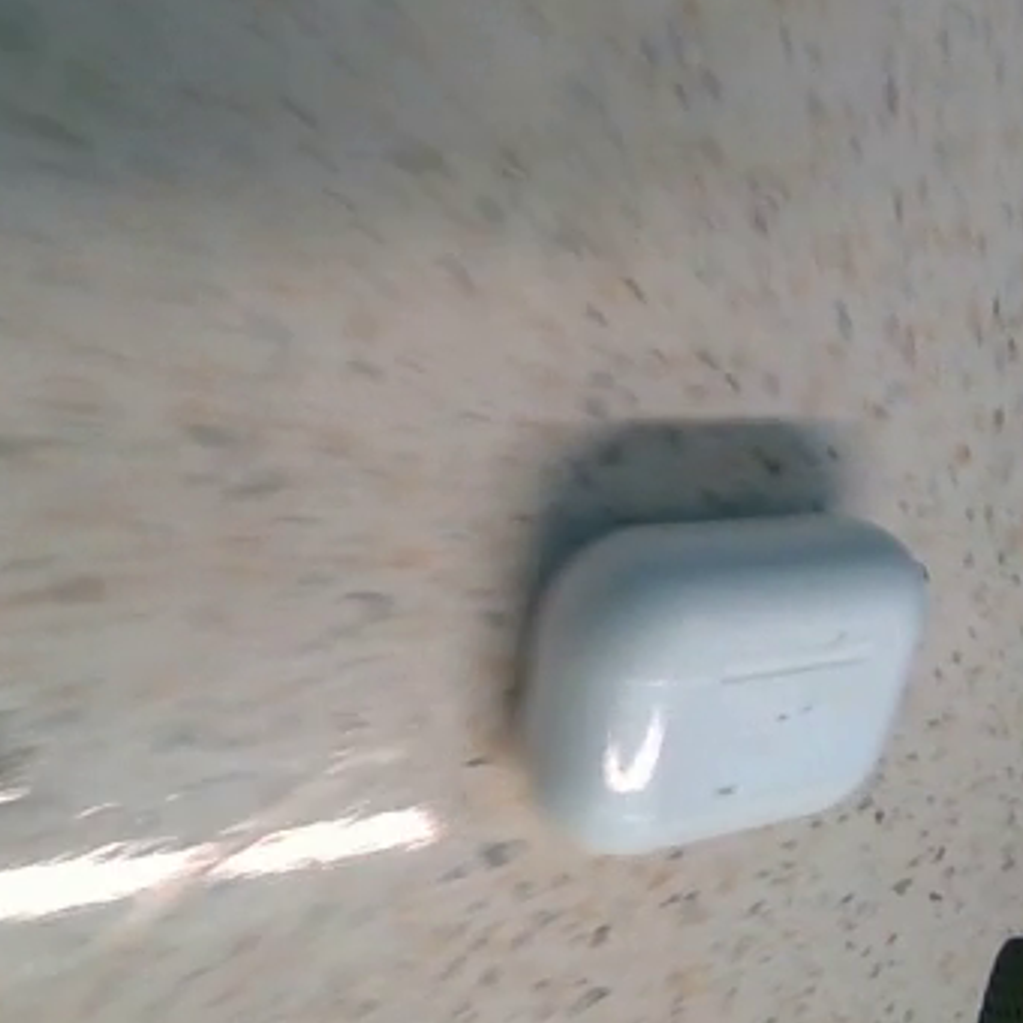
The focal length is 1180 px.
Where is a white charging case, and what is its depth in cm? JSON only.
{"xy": [717, 669], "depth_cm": 14.3}
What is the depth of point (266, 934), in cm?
15.1
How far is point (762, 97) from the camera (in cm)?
14.4
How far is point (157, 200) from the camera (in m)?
0.115
